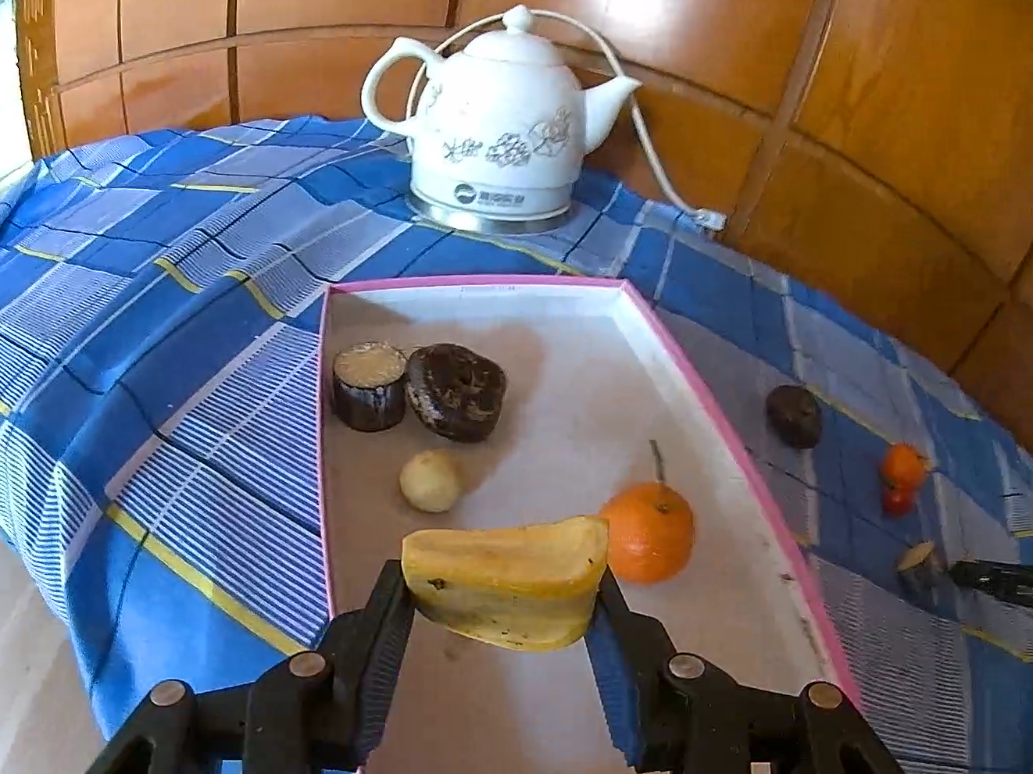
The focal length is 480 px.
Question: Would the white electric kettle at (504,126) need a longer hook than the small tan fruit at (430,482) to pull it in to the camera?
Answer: yes

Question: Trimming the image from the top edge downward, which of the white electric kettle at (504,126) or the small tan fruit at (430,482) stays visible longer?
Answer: the small tan fruit

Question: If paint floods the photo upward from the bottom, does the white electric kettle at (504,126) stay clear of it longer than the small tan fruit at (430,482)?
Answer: yes

